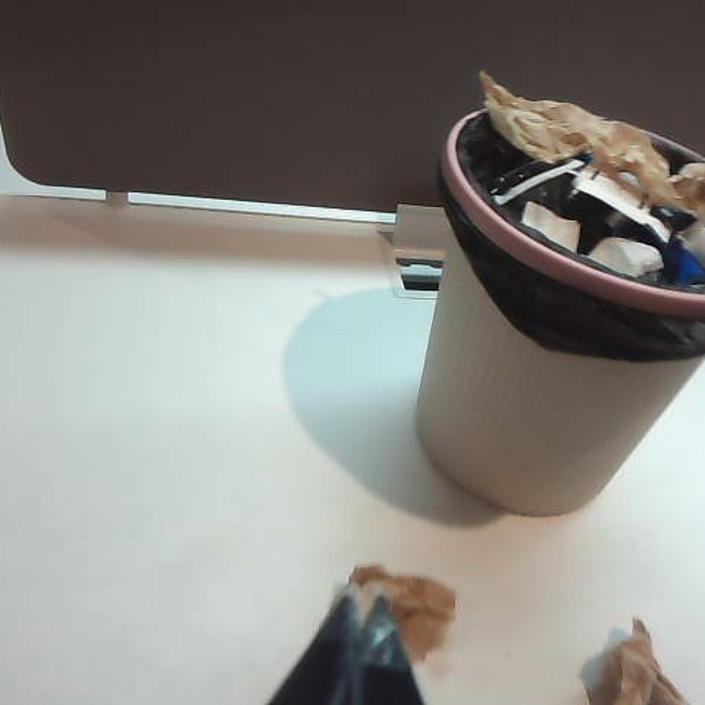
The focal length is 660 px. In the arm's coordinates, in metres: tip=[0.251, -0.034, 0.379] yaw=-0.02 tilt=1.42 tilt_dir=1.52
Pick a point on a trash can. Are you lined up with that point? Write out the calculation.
Trash can: pixel (550, 395)
Spot straight below the gripper: below the picture
Gap right in the picture ≈ 0.132 m
Gap up in the picture ≈ 0.295 m
Picture right, in the arm's axes = (cos(yaw), sin(yaw)) = (cos(-0.02), sin(-0.02)) = (1.000, -0.020)
Picture up, in the arm's axes = (-sin(yaw), cos(yaw)) = (0.020, 1.000)
Move = gap right × picture right + gap up × picture up = 0.132 × (1.000, -0.020) + 0.295 × (0.020, 1.000) = (0.138, 0.292) m
Goal = tip + move = (0.251, -0.034) + (0.138, 0.292) = (0.389, 0.258) m
Distance to move = √(0.138² + 0.292²) = 0.323 m
Lined up (within 0.02 m)? 0.323 ≥ 0.02, so no
